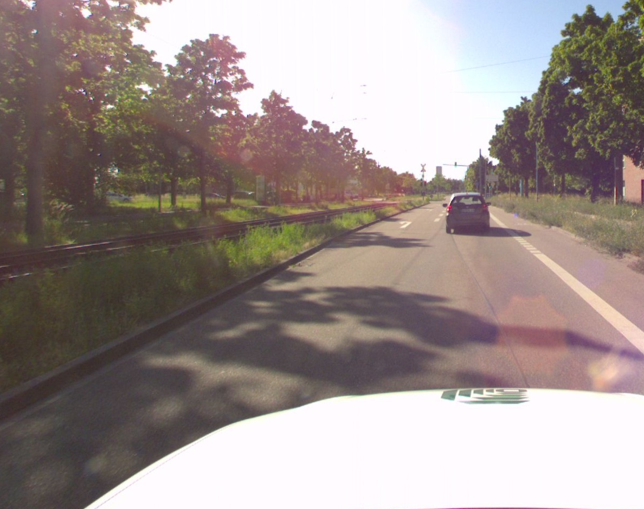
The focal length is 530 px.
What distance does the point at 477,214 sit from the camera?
1806cm

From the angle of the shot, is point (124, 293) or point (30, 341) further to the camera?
point (124, 293)

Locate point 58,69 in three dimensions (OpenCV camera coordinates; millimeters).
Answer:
(-8232, -6110, 19920)

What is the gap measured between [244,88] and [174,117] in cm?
418

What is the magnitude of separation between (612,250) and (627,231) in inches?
52.9

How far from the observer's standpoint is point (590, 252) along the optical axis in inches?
458

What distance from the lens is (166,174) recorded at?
60.4 m

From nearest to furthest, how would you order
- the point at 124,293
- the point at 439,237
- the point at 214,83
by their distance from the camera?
the point at 124,293
the point at 439,237
the point at 214,83

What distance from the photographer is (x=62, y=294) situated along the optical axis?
7247 millimetres

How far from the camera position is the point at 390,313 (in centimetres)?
690

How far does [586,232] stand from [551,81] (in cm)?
2087

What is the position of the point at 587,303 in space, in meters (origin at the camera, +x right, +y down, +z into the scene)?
(3.53, 0.71, 6.52)

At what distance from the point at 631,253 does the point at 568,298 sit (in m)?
4.57

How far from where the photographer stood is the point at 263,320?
7.13m

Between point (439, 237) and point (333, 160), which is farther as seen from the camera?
point (333, 160)

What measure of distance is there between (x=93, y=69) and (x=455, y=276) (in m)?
17.5

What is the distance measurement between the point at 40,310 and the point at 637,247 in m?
10.0

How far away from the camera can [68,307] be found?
21.1ft

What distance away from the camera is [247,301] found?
27.6 ft

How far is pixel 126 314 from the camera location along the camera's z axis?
7094mm

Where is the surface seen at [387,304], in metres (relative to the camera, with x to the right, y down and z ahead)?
(0.93, 0.69, 7.37)

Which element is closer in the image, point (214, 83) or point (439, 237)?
point (439, 237)

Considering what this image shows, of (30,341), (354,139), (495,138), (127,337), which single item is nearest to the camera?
(30,341)
